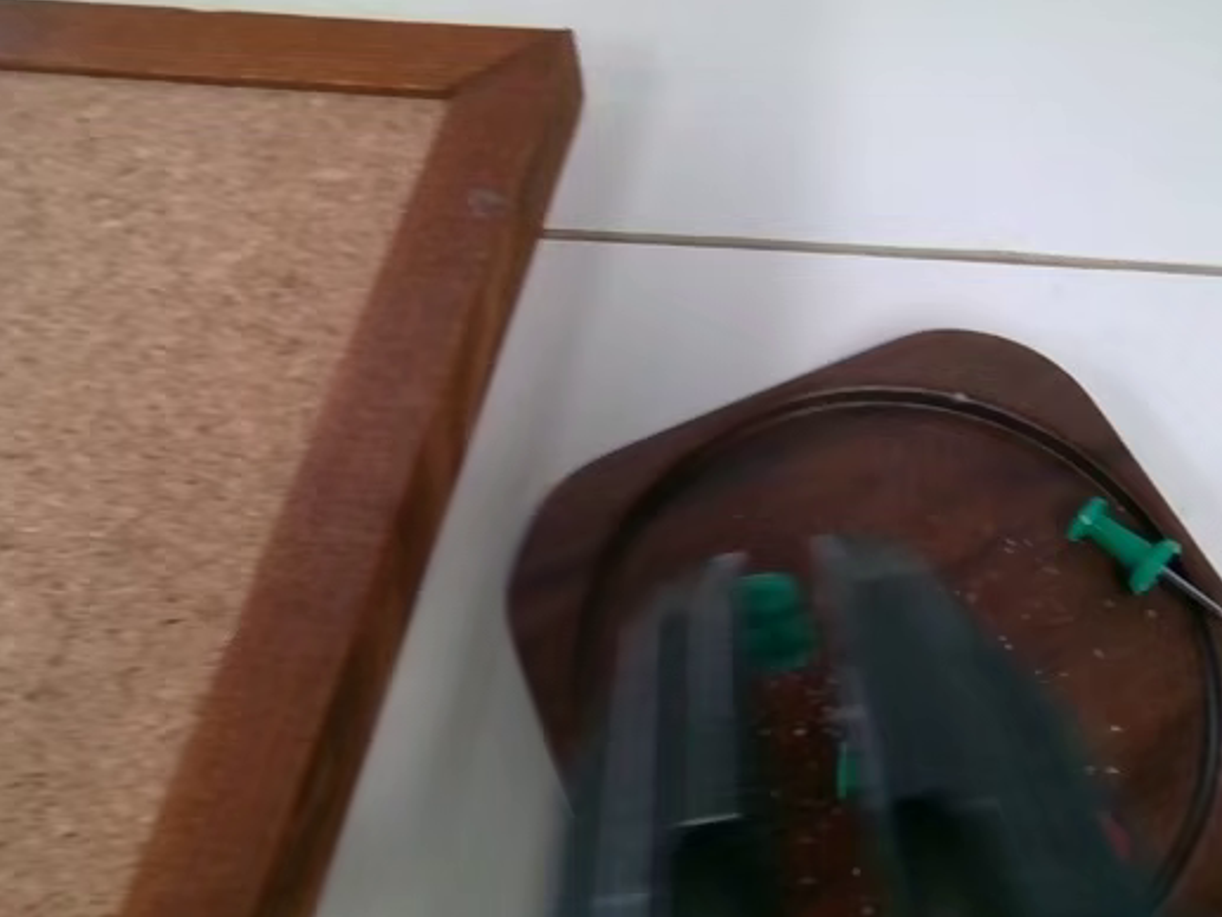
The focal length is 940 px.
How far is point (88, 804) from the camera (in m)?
0.115
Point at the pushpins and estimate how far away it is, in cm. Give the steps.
Location: (1145, 561)
Endpoints: (1074, 521), (1218, 603)
Span in pixels = sqrt((1218 - 1074)^2 + (603 - 521)^2) = 166 px
Real span: about 2.2 cm
Depth = focal length * real span / span in pixels = 940 * 2.2 / 166 = 12.5 cm
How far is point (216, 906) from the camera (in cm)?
10.8
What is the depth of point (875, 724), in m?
0.071
